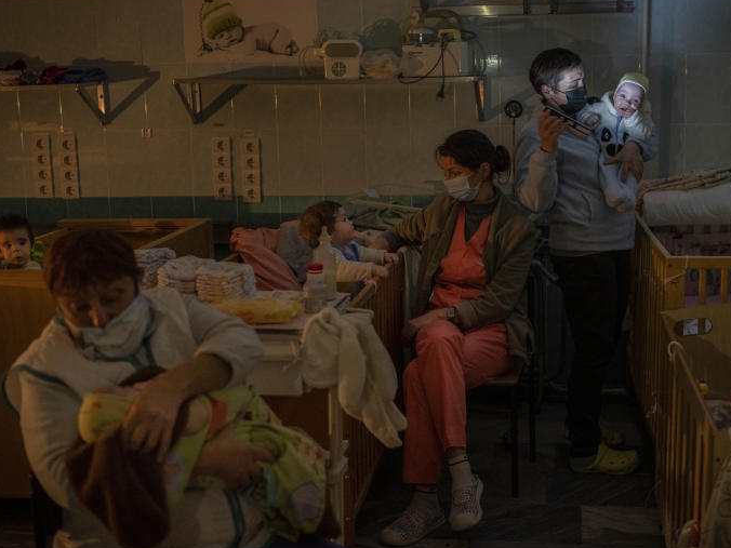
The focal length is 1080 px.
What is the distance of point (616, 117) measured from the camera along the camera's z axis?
4.29m

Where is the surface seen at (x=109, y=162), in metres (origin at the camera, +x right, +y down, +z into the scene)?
(-1.26, -0.55, 5.38)

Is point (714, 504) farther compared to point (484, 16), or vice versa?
point (484, 16)

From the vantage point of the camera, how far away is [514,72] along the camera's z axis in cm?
495

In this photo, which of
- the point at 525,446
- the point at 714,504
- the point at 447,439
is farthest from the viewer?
the point at 525,446

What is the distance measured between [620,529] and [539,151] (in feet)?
4.58

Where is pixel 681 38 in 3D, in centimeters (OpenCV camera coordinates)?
(143, -107, 482)

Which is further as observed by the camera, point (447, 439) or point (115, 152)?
point (115, 152)

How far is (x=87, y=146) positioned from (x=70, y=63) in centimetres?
41

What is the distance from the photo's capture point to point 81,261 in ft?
6.74

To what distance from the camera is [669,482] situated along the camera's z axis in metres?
3.30

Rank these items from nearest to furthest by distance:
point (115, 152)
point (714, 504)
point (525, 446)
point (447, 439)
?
point (714, 504) → point (447, 439) → point (525, 446) → point (115, 152)

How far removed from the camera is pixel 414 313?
4.27 m

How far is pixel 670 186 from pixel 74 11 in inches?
115

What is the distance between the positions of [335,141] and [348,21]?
57 centimetres

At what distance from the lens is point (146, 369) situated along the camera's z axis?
2116mm

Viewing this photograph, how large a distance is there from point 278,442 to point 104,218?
3374mm

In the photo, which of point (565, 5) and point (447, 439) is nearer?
point (447, 439)

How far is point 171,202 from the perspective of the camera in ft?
17.6

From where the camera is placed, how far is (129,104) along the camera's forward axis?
5.30 meters

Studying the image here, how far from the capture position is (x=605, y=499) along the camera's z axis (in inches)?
156

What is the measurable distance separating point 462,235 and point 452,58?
1064 mm

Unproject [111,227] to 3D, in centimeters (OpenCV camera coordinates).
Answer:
(-122, -22, 524)
